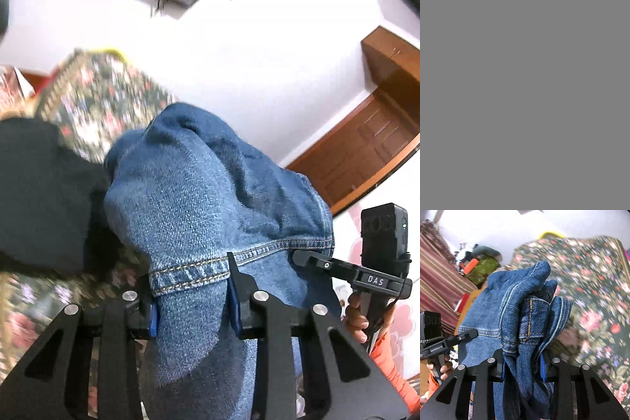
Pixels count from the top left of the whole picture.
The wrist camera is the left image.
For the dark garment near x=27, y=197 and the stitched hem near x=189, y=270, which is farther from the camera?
The dark garment
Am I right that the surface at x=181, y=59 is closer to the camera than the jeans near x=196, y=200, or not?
No
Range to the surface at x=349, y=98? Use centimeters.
154.6 cm
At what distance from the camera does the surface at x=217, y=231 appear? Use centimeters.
9.7 cm
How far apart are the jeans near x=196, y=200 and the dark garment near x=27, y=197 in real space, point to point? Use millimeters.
242 mm
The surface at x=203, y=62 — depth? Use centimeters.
107.0 cm
